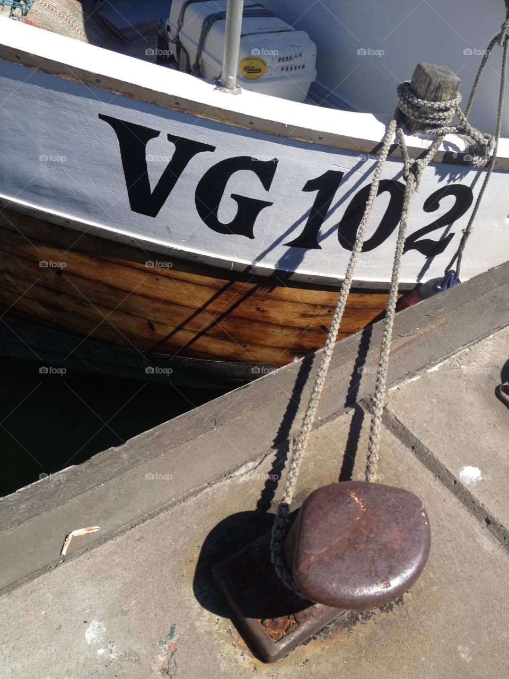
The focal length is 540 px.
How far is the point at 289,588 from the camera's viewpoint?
5.78 feet

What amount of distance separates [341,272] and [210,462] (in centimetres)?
175

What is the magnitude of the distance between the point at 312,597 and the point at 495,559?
1.02 m

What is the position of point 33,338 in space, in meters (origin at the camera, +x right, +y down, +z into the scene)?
(-1.76, -0.01, 4.30)

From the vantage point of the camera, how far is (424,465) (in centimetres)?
244

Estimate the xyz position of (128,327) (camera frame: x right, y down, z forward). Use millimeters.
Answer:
(-908, -86, 3914)

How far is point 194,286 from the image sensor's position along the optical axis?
3.52 m

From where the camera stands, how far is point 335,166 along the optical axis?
2996 millimetres

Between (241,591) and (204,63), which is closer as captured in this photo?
(241,591)

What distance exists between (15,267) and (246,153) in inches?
70.4

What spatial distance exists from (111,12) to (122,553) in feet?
18.4

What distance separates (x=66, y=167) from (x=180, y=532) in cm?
206

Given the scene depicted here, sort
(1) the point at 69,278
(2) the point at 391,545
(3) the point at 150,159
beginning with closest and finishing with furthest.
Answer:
(2) the point at 391,545 → (3) the point at 150,159 → (1) the point at 69,278

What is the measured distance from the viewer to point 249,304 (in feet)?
12.0

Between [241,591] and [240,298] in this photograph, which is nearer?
[241,591]

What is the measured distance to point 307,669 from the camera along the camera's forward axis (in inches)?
73.1

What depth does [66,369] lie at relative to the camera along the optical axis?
459 centimetres

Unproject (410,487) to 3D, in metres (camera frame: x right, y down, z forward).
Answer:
(0.68, 0.64, 2.35)

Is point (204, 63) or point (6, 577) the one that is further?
point (204, 63)

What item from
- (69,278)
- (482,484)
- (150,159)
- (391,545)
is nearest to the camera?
(391,545)

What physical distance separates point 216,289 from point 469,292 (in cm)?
156

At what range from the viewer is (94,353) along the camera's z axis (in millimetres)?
4324

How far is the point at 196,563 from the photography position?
2.05 meters
